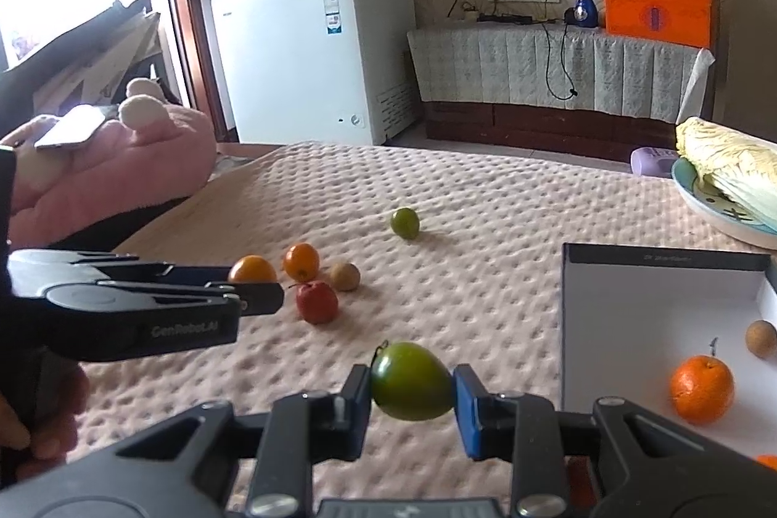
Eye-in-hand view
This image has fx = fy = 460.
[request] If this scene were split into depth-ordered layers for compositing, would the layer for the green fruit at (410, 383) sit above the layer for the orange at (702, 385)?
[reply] Yes
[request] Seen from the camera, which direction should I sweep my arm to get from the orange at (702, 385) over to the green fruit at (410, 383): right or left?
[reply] Left
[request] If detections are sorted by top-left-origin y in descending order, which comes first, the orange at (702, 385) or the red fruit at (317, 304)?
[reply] The orange
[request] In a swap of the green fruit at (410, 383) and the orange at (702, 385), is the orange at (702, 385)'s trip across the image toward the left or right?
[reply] Left
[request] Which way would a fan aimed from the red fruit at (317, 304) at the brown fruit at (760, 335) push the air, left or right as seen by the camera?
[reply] Right
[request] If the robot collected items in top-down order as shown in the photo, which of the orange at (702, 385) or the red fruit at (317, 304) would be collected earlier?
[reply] The red fruit
